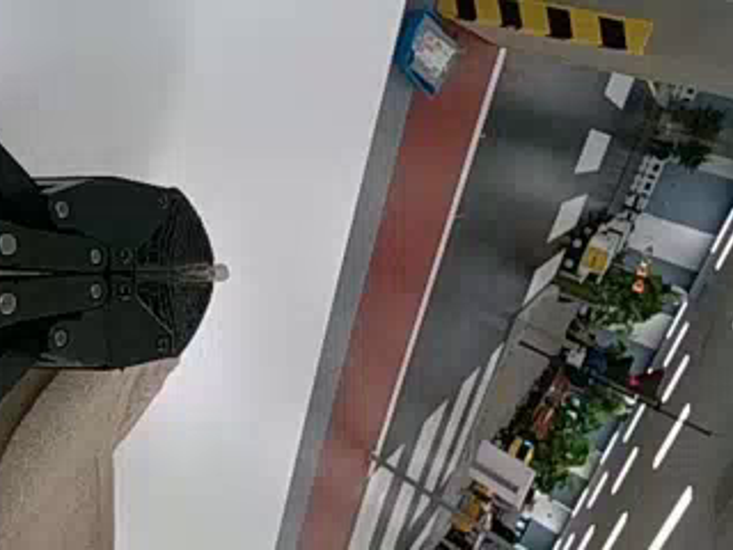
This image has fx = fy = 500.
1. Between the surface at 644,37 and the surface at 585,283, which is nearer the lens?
surface at 644,37
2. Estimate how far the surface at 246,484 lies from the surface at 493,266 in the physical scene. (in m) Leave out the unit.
4.26
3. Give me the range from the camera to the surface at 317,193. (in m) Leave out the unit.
0.45
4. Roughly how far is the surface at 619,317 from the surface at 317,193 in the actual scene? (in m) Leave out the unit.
9.02
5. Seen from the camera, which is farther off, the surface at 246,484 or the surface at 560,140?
surface at 560,140
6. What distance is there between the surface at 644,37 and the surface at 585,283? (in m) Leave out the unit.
7.38
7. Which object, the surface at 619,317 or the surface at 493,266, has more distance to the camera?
surface at 619,317
